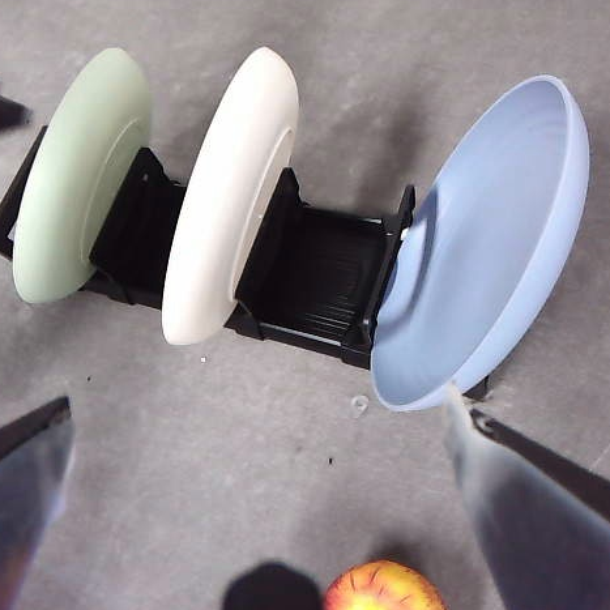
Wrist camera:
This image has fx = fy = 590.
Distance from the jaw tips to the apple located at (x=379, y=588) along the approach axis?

4.8 in

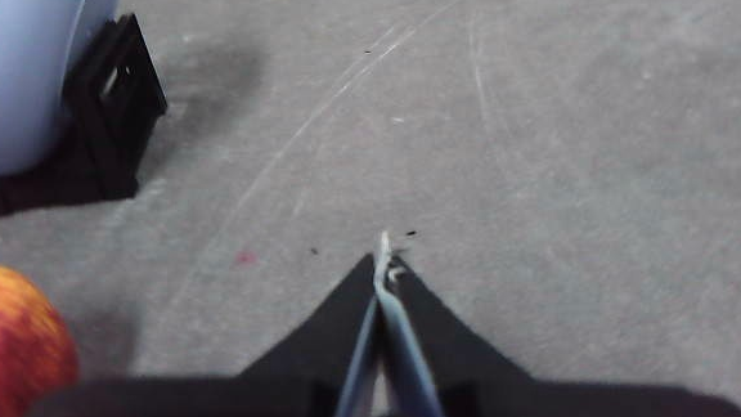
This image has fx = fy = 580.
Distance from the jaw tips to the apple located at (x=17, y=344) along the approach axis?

2.1 in

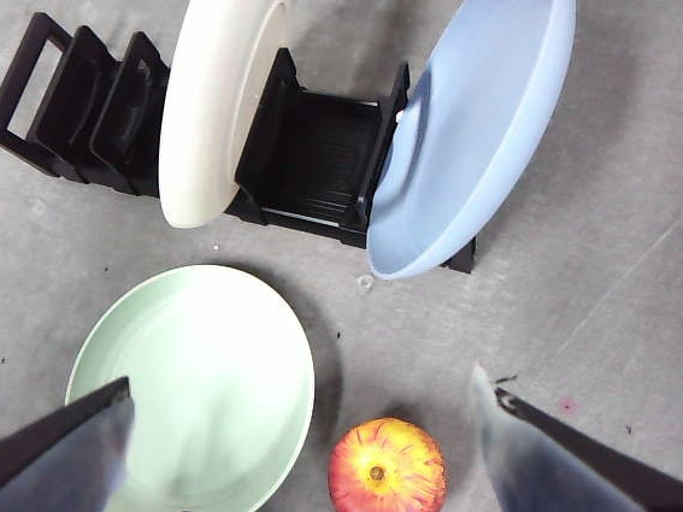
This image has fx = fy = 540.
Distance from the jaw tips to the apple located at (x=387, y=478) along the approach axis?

5.3 in

